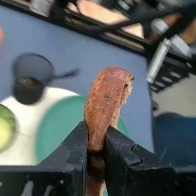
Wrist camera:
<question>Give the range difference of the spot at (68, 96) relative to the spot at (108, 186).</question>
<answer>roughly 36.1 cm</answer>
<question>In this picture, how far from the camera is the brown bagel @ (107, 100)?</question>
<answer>roughly 10.5 cm</answer>
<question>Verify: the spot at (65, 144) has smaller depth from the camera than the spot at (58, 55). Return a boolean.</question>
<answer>true</answer>
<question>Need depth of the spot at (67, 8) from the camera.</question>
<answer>roughly 55.1 cm</answer>
